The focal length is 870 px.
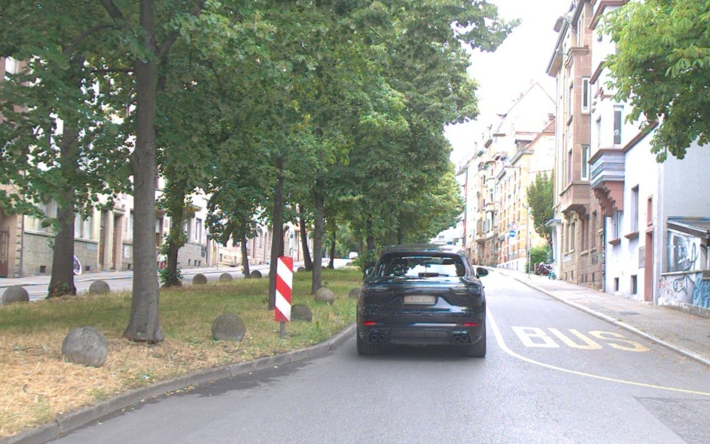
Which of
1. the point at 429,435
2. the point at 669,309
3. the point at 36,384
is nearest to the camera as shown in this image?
the point at 429,435

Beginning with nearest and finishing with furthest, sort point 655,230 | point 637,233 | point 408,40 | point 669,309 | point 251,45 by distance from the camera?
point 251,45, point 408,40, point 669,309, point 655,230, point 637,233

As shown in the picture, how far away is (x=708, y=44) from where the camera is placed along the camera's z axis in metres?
15.1

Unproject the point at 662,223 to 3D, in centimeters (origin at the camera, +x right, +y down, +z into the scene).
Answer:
(977, 5, 2732)

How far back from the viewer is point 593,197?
1632 inches

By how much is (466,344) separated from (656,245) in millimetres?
17200

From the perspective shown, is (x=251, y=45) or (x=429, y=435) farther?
(x=251, y=45)

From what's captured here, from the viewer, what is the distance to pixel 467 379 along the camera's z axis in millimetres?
10869

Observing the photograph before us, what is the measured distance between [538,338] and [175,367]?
322 inches

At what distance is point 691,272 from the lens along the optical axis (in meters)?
23.9

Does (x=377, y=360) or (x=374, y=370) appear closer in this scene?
(x=374, y=370)

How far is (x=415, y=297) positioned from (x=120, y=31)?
5124 mm

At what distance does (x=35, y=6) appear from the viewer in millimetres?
9083

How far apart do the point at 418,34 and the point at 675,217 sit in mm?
18452

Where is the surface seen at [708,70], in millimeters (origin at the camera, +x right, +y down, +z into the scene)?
(6205, -2537, 15140)

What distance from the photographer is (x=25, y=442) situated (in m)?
6.71

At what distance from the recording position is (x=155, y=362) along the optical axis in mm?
10447

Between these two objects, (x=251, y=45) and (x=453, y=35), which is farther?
(x=453, y=35)

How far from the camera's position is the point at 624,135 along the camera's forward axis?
33.4m

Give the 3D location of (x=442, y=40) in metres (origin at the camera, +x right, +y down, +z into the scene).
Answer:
(1.16, -2.28, 11.59)

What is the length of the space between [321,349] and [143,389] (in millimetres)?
4770

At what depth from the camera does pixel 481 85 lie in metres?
35.3

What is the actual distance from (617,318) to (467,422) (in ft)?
45.4
